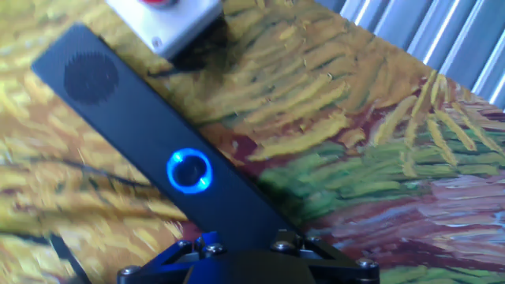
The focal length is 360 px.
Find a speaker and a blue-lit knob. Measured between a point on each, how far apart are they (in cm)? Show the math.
Speaker: at (87, 74), depth ≈ 29.4 cm
Blue-lit knob: at (188, 165), depth ≈ 29.9 cm
Difference across the image ≈ 11.1 cm
Depth difference = 29.9 − 29.4 = 0.5 cm
Straight-line distance = √(difference across the image² + depth difference²) = √(11.1² + 0.5²) = 11.1 cm
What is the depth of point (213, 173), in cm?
30.1
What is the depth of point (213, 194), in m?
0.30
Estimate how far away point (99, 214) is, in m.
0.35
